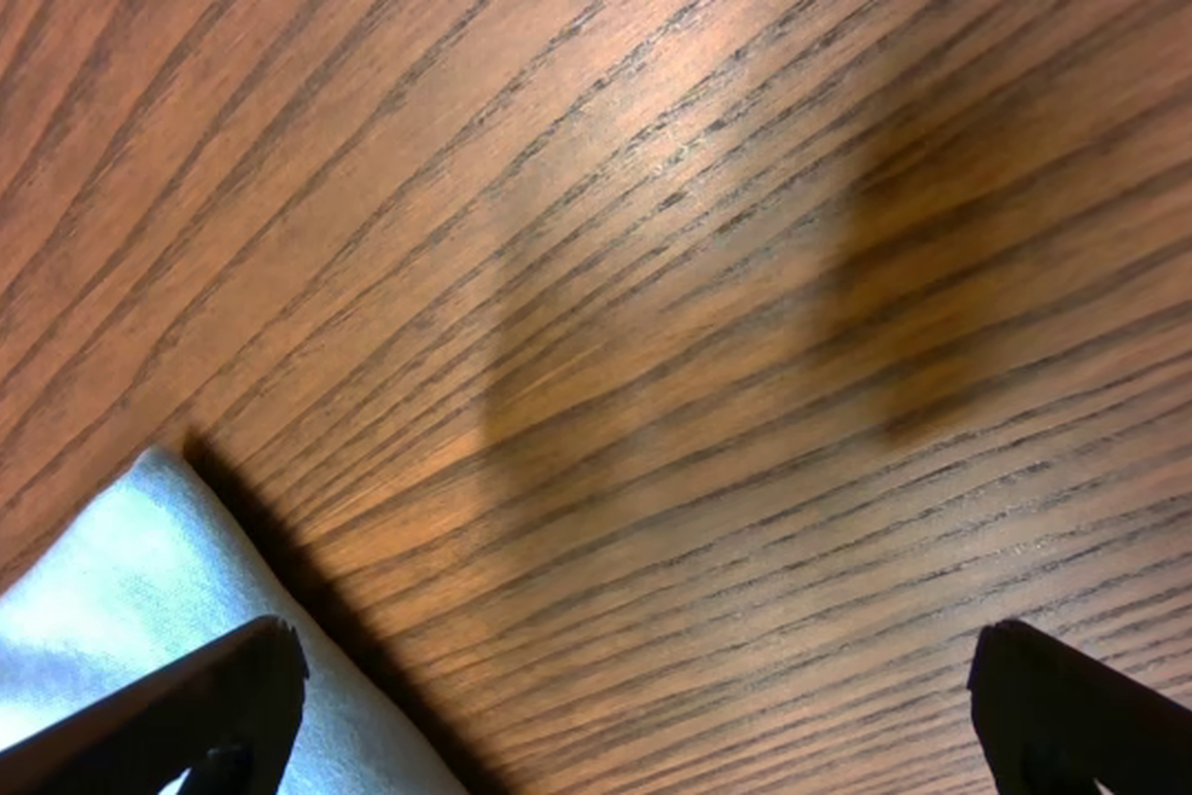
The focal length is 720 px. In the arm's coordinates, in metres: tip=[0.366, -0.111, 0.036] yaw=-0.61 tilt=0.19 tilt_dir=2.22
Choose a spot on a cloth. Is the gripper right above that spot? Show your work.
Cloth: at (149, 581)
Going straight down, the gripper lands at: (677, 497)
Gap right in the image ≈ -0.108 m
Gap up in the image ≈ -0.023 m
Image right, in the arm's axes = (cos(yaw), sin(yaw)) = (cos(-0.61), sin(-0.61)) = (0.820, -0.573)
Image up, in the arm's axes = (-sin(yaw), cos(yaw)) = (0.573, 0.820)
Move = gap right × image right + gap up × image up = -0.108 × (0.820, -0.573) + (-0.023) × (0.573, 0.820) = (-0.102, 0.043) m
Goal = tip + move = (0.366, -0.111) + (-0.102, 0.043) = (0.264, -0.068) m
Distance to move = √((-0.102)² + 0.043²) = 0.111 m
Lined up (within 0.02 m)? 0.111 ≥ 0.02, so no
